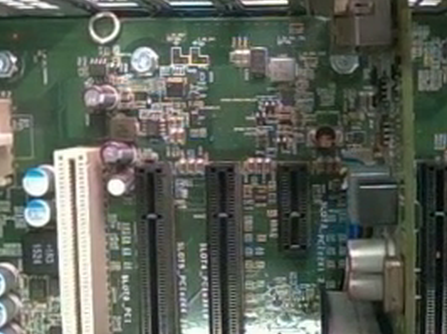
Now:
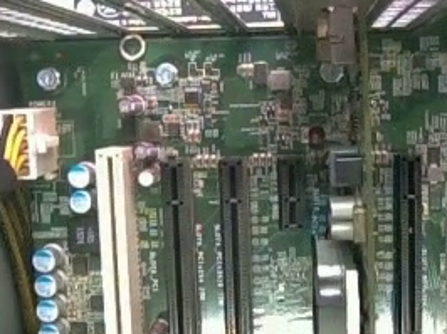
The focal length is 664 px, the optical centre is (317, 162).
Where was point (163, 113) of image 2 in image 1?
[140, 107]
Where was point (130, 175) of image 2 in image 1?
[97, 182]
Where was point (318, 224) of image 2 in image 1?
[325, 244]
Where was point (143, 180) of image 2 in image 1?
[114, 188]
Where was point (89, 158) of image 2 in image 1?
[49, 161]
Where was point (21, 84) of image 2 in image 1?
out of view
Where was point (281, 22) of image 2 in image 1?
out of view
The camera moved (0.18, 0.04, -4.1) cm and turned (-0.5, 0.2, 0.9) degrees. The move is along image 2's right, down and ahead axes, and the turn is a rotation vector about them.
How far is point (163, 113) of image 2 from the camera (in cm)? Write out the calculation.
Same point in image 1: (140, 107)
Lens distortion: small
Corrected for the turn = (140, 107) rotated by (0.5, -0.2, -0.9) degrees = (136, 104)
Parallax in x = 136 - 163 = -27 px
Pixels from centre = 136 - 317 = -181 px
Depth = (focal length · move right - pixels from centre · move ahead) / parallax = (664 · 0.18 - (-181) · (-4.1)) / (-27) = (119.52 - 742.1) / (-27) = -622.58 / (-27) = 23.1 cm
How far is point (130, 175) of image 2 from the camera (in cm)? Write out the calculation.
Same point in image 1: (97, 182)
Lens distortion: small
Corrected for the turn = (97, 182) rotated by (0.5, -0.2, -0.9) degrees = (95, 180)
Parallax in x = 95 - 130 = -35 px
Pixels from centre = 95 - 317 = -222 px
Depth = (focal length · move right - pixels from centre · move ahead) / parallax = (664 · 0.18 - (-222) · (-4.1)) / (-35) = (119.52 - 910.2) / (-35) = -790.68 / (-35) = 22.6 cm
